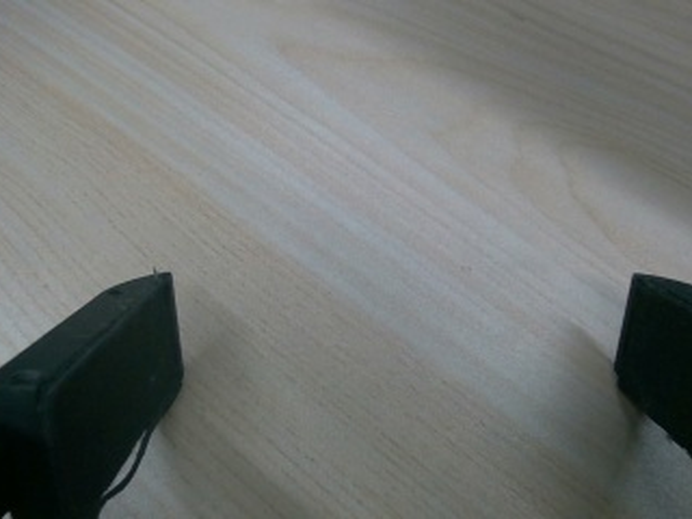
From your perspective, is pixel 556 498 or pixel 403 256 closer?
pixel 556 498

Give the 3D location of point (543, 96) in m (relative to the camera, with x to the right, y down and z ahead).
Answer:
(0.056, -0.047, 0.132)

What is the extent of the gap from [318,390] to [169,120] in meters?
0.085

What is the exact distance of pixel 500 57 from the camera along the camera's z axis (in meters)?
0.140

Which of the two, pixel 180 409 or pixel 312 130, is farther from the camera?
pixel 312 130

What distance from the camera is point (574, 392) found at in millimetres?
94

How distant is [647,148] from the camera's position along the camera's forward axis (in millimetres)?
123

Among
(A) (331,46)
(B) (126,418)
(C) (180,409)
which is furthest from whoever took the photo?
(A) (331,46)

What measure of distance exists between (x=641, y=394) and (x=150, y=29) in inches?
6.45

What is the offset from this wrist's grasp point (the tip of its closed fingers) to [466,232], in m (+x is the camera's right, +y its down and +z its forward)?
(0.018, -0.013, 0.000)

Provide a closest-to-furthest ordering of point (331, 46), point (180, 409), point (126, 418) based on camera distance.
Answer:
point (126, 418) < point (180, 409) < point (331, 46)

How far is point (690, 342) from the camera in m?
0.069

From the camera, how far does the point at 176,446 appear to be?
0.300ft

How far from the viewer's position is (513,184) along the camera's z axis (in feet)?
0.388

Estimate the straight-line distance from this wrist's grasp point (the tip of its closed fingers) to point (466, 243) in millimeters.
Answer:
20

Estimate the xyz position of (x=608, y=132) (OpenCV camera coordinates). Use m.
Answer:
(0.072, -0.034, 0.126)

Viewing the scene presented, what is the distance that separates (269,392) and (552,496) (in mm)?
57

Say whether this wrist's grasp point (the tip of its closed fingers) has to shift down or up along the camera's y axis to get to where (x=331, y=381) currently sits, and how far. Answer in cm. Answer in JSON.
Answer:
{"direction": "down", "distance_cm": 1.9}

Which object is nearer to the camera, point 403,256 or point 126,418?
point 126,418

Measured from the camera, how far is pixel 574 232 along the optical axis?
0.366 feet

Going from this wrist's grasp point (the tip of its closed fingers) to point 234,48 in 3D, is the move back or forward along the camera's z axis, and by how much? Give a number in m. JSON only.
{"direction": "forward", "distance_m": 0.031}

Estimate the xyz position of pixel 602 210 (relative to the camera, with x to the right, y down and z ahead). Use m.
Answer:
(0.063, -0.012, 0.114)

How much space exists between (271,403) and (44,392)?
50mm

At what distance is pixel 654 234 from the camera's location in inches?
4.36

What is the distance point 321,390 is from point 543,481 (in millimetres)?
46

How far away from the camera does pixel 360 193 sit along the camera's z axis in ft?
0.386

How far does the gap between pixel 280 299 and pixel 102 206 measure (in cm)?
5.2
